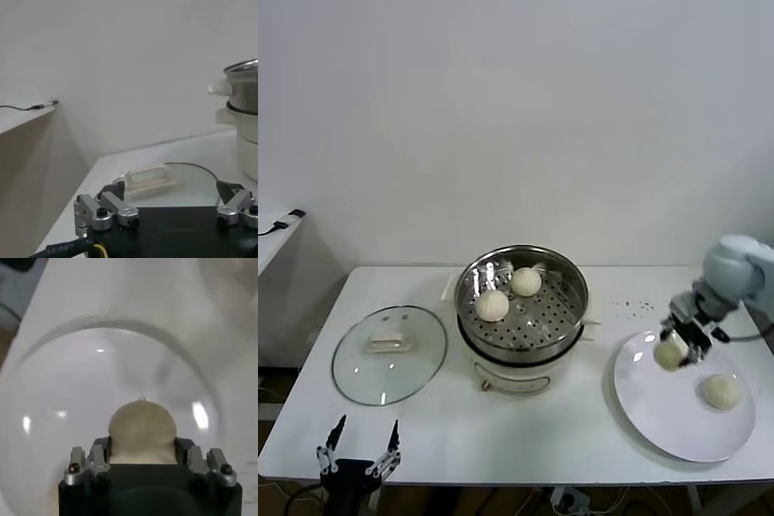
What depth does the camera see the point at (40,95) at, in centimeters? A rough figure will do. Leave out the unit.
80
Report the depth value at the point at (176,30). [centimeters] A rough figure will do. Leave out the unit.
67
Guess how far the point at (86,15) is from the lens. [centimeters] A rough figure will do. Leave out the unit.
71
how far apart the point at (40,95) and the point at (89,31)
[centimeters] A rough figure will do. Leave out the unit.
27
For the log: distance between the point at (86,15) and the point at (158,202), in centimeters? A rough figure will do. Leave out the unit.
58
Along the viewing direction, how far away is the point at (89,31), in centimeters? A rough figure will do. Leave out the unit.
72
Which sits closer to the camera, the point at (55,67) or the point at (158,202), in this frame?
point at (158,202)
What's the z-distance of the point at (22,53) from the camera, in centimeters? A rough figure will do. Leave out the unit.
78
